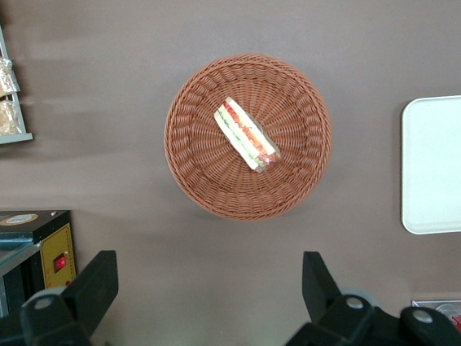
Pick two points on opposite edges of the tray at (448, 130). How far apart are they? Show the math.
True size ≈ 26.4 cm
Edges: (447, 97), (447, 231)
Size in pixels = 231 - 97 = 134 px
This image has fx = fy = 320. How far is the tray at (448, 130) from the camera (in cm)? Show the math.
Distance = focal length · true size / size in pixels = 320 · 26.4 / 134 = 63.0 cm
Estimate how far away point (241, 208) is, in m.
0.585
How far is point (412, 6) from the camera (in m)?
0.565
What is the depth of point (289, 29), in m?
0.576
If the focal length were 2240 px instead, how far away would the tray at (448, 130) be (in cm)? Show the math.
Distance = focal length · true size / size in pixels = 2240 · 26.4 / 134 = 441.3 cm
